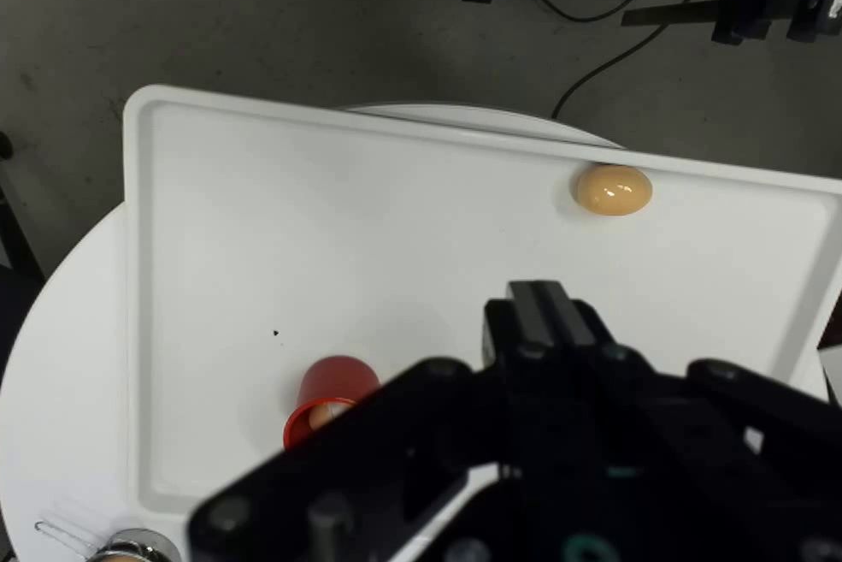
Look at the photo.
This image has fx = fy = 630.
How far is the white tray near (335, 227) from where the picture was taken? 59.6 cm
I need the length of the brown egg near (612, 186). 6.3 cm
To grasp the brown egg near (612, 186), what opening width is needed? 4.4 cm
